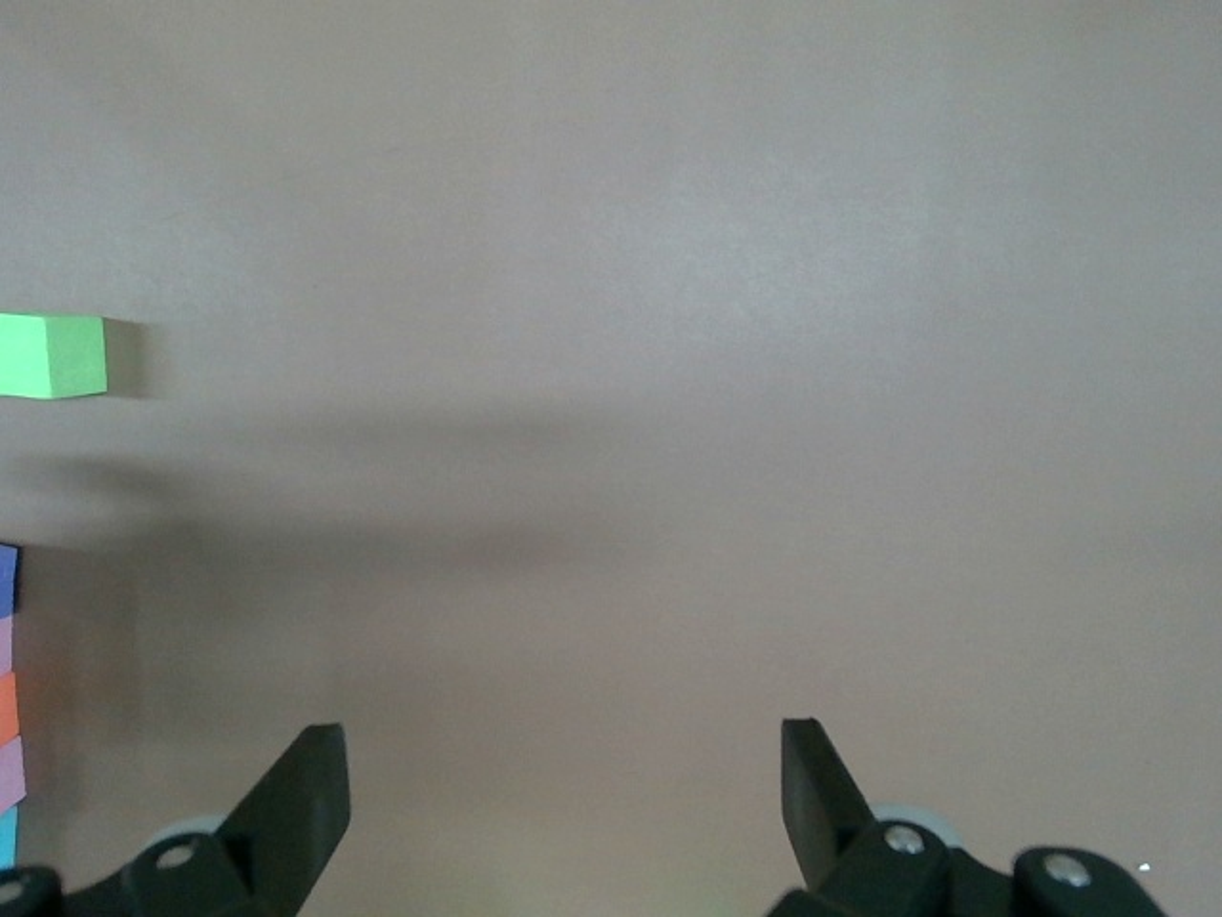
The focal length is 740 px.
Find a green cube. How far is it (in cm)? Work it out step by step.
Position in the image: (52, 354)
Edges: (53, 316), (53, 398)
Apparent size = 398 - 316 = 82 px
Actual size ≈ 5.9 cm
Depth = focal length · actual size / apparent size = 740 · 5.9 / 82 = 53.2 cm
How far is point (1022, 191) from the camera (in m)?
0.553
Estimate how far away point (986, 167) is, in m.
0.551
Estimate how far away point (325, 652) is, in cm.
63.0
